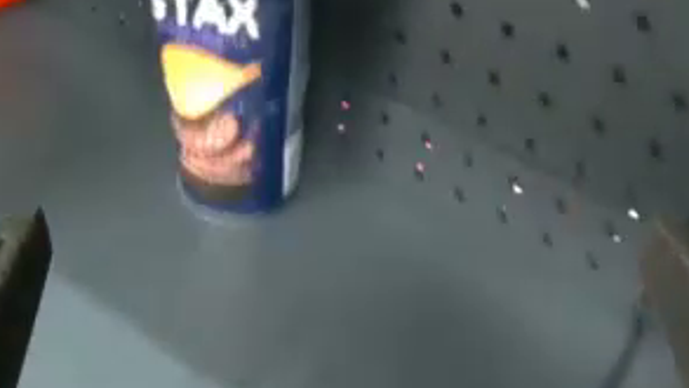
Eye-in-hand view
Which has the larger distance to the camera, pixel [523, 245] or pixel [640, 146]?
pixel [523, 245]
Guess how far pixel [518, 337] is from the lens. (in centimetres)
39 cm
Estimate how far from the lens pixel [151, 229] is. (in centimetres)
41 cm
